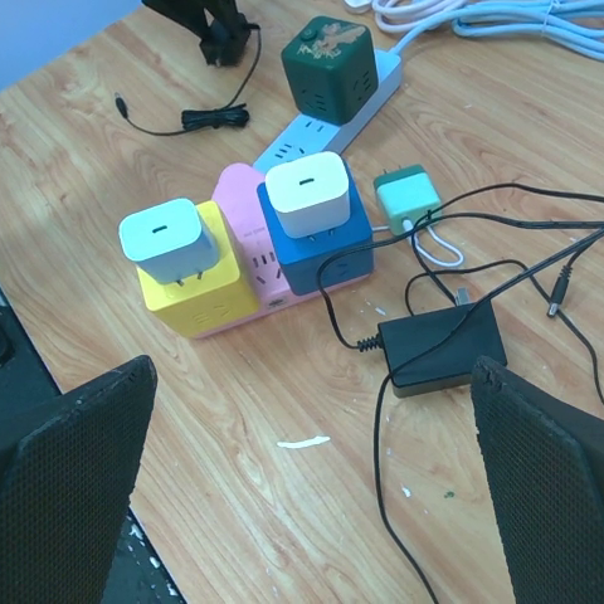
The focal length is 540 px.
Must the jaws be moved left so they line up with the black power adapter at [439, 371]?
Answer: no
Please report the left/right offset of the white power strip at [310, 137] from the gripper. Tell me briefly.
Answer: Roughly 1.5 cm left for the white power strip at [310, 137].
I need to know whether the dark green cube adapter at [329, 55] is less than 20 cm from the hand's fingertips.
Answer: no
